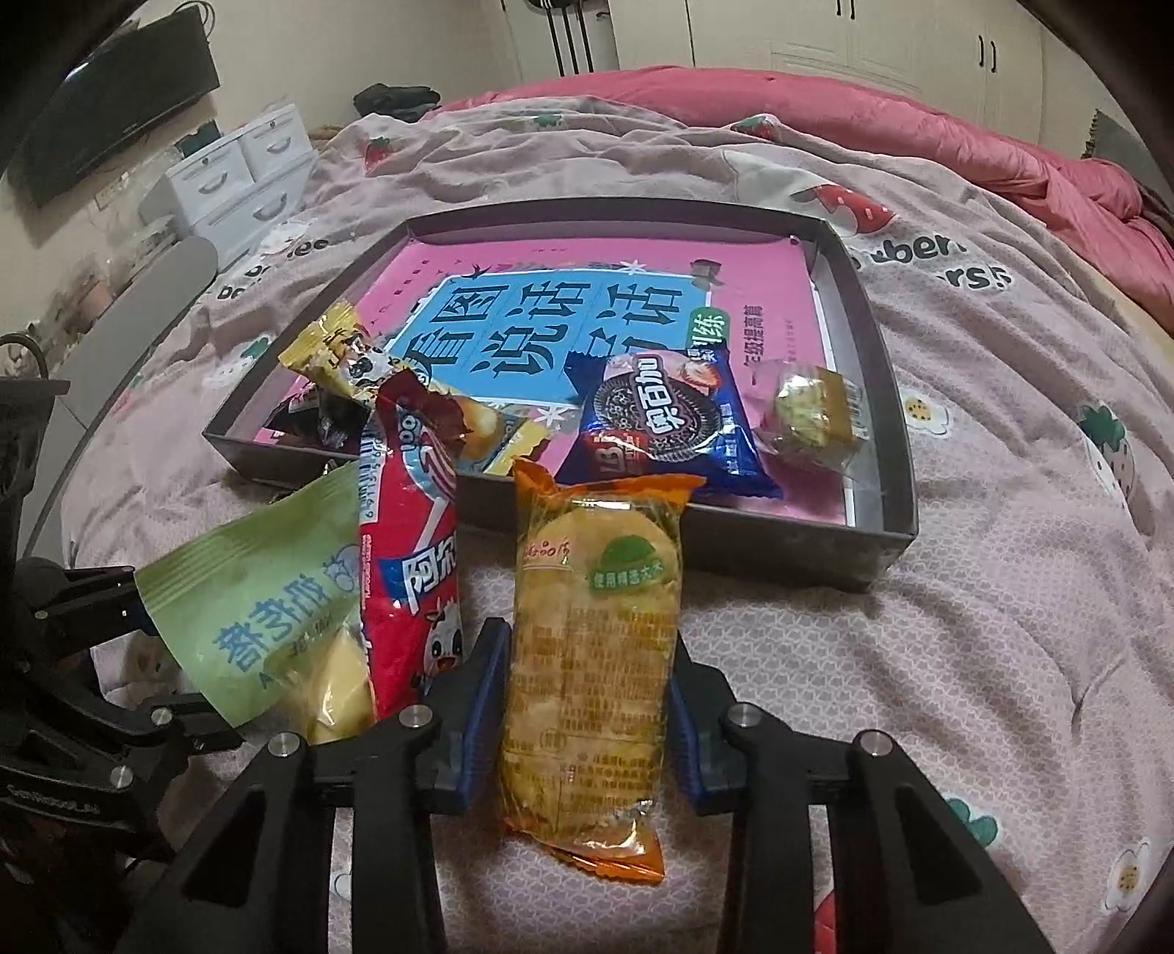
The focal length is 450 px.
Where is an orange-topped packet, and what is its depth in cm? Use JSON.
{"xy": [596, 584], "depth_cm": 9.4}
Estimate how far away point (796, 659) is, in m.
0.114
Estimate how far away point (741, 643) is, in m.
0.120
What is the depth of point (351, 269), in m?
0.246
